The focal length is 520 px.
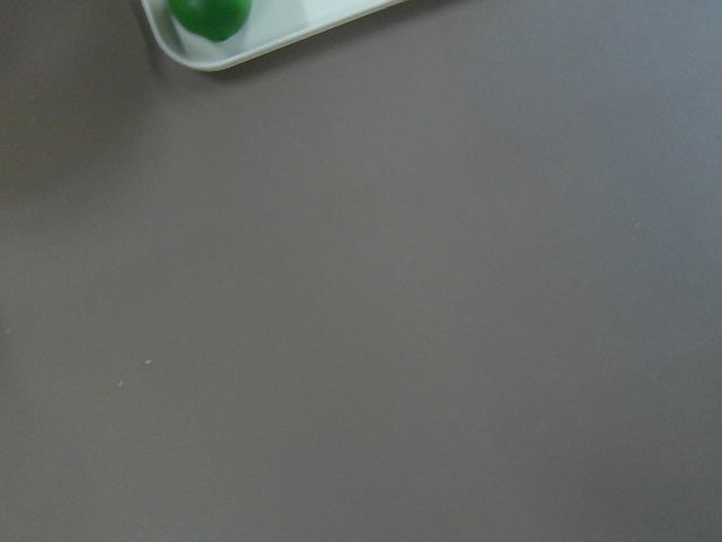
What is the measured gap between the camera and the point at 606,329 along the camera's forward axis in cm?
32.1

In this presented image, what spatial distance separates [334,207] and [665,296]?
0.211 m

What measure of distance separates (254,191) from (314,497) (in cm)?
19.2

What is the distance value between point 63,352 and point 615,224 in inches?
13.87

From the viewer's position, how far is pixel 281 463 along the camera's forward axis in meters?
0.321

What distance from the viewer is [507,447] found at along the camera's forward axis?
319mm

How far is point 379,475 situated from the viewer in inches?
12.57

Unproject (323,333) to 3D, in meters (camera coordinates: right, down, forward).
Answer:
(-0.024, 0.037, 0.325)

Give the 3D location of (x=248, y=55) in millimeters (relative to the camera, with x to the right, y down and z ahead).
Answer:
(-71, -137, 329)

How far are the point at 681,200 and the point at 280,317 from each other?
10.20 inches

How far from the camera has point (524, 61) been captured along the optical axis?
0.331m

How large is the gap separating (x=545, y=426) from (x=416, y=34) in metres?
0.257

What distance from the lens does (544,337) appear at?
0.322m

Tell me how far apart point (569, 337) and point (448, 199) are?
0.368 feet

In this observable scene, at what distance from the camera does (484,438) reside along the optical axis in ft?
1.047

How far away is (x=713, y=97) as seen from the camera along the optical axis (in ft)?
1.071

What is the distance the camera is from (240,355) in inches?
12.80

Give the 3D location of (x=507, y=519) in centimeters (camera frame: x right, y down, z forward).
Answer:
(8.8, 14.8, 31.6)
